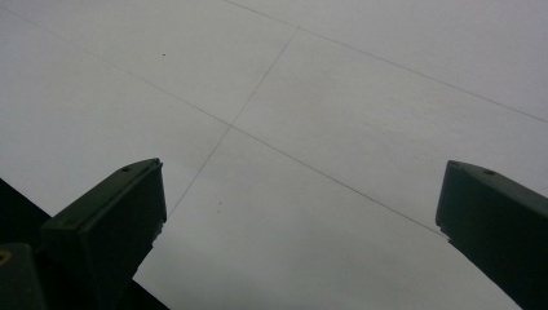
Query: what's the real distance point (105,34) to point (195,52)
[A] 3.3 inches [B] 0.5 inches [C] 0.9 inches [D] 1.8 inches
Result: [A]
Query: Find the distance between point (195,52) and the camera.
[A] 8.4 inches [B] 15.1 inches
Result: [A]
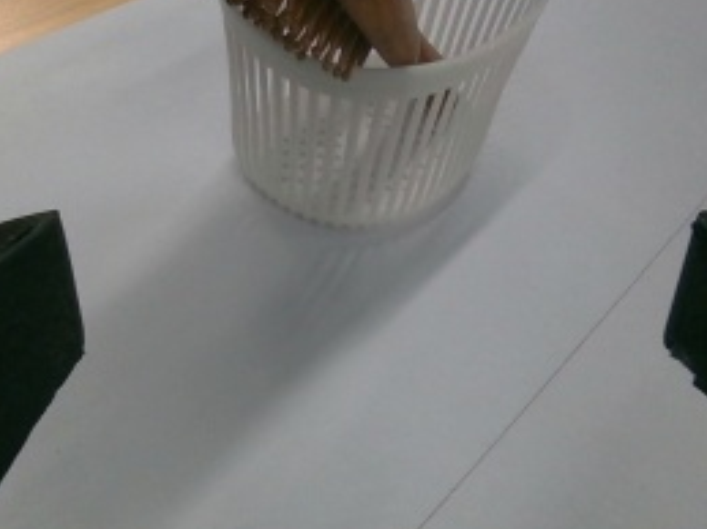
Query: what's the real distance point (492,129) to point (247,394)
[A] 7.6 inches [B] 14.3 inches
Result: [A]
Query: Find the distance between point (113,312) and the camera.
[A] 8.9 inches [B] 4.5 inches
Result: [A]
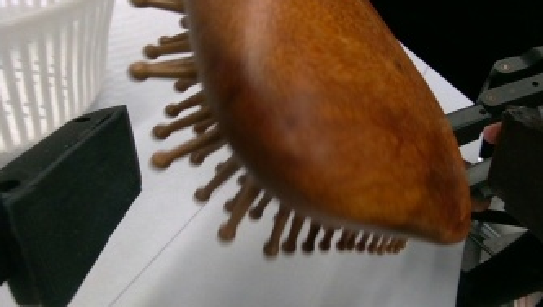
Query: what's the real distance point (522,69) to point (452,296)
[A] 12.1 inches [B] 19.2 inches [C] 30.6 inches [D] 7.6 inches
Result: [D]
Query: Find the distance between point (522,69) and the camera.
[A] 3.4 inches [B] 6.8 inches
Result: [B]
